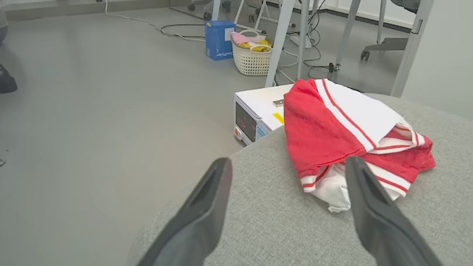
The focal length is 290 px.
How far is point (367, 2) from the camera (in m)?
2.624
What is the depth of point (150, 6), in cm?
264.5
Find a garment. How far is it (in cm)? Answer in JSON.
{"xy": [354, 132], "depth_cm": 28.9}
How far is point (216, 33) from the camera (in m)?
1.579
